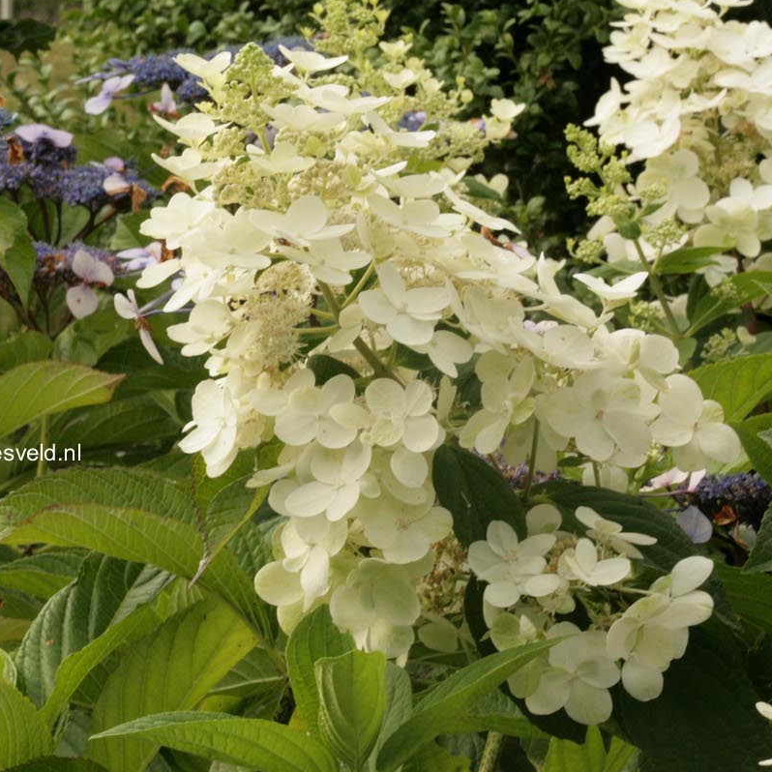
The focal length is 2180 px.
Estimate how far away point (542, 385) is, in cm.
82.4
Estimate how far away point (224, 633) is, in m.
0.887
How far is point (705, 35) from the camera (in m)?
1.203
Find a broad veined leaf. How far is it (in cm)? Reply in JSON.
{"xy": [121, 527], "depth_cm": 86.7}
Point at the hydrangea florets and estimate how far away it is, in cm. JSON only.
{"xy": [383, 318], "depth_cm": 79.3}
